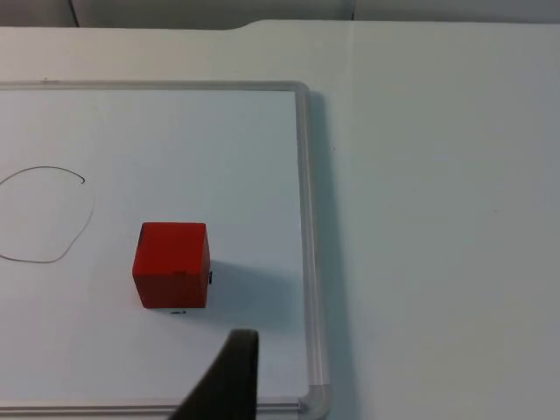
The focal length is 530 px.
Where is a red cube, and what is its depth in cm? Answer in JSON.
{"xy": [171, 262], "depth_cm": 39.1}
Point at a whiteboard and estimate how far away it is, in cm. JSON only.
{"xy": [191, 155], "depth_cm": 54.4}
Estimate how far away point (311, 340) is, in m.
0.410
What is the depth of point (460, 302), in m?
0.438
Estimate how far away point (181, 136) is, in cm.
56.4
